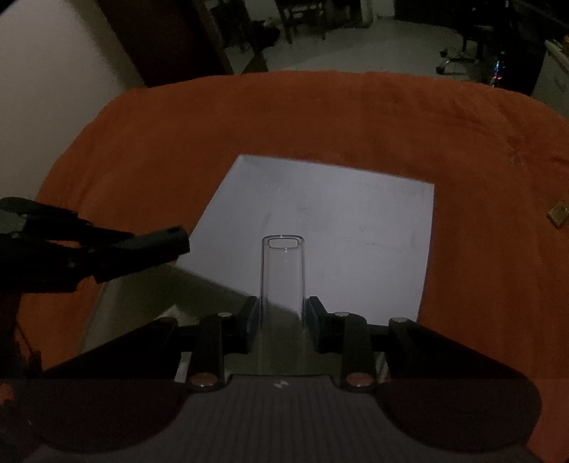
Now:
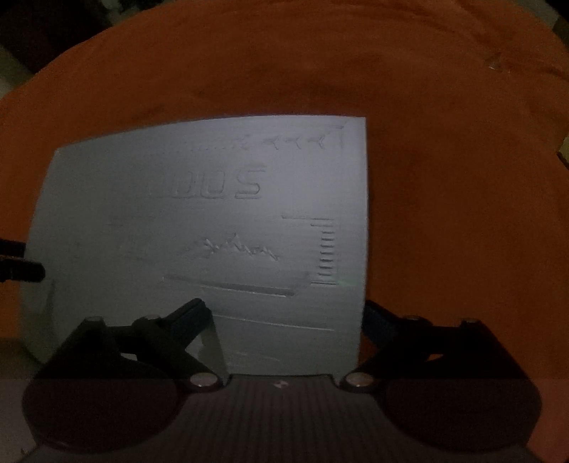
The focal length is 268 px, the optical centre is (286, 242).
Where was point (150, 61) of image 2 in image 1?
[303, 120]
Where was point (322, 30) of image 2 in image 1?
[414, 131]
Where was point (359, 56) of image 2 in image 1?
[432, 151]
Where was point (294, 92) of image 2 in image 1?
[398, 166]
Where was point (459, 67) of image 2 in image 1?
[487, 161]
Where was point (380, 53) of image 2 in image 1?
[444, 150]
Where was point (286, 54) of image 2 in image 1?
[394, 143]
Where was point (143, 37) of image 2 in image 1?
[292, 98]
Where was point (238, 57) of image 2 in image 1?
[366, 137]
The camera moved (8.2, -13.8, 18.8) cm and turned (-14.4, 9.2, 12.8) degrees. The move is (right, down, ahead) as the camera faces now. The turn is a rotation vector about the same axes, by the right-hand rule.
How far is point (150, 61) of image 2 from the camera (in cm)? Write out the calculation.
Match in image 1: (303, 120)
Lens distortion: too large to triangulate
Depth ≈ 29.5 cm
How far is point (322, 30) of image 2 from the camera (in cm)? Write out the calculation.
Match in image 1: (414, 131)
Lens distortion: too large to triangulate
Depth ≈ 25.3 cm
